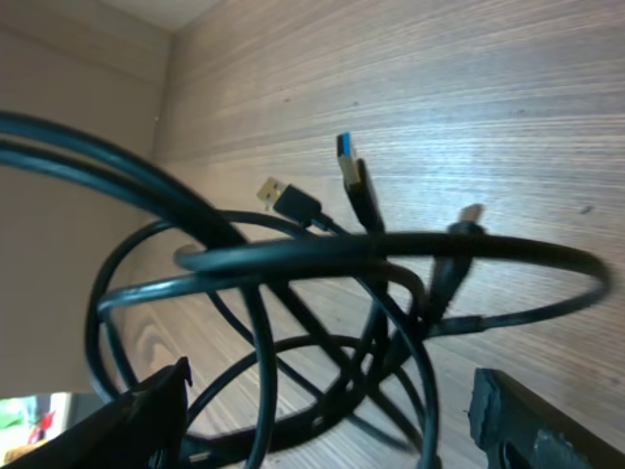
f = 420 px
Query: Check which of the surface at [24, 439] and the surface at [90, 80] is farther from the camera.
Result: The surface at [24, 439].
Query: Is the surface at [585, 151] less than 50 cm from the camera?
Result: Yep.
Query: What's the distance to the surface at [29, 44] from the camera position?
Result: Approximately 76.8 cm.
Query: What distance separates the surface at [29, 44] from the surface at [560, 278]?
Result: Approximately 90.9 cm.
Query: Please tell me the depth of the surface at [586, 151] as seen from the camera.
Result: Approximately 23.9 cm.
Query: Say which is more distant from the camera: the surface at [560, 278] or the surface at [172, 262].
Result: The surface at [172, 262].
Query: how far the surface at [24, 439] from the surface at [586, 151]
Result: Approximately 242.2 cm.
